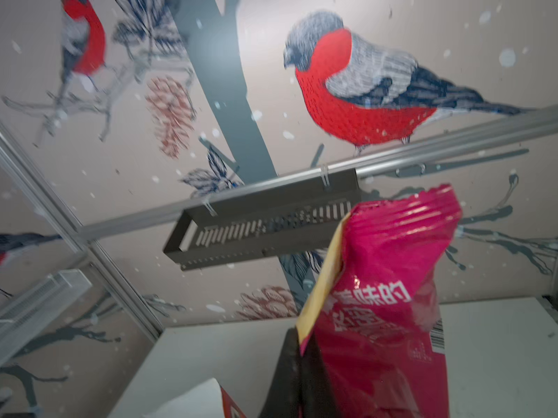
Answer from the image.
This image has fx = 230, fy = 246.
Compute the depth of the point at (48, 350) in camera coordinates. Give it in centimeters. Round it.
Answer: ~67 centimeters
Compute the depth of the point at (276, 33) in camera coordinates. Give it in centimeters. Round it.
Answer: ~42 centimeters
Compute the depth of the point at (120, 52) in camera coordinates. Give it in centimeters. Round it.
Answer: ~51 centimeters
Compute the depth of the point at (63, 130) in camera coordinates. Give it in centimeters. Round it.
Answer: ~61 centimeters
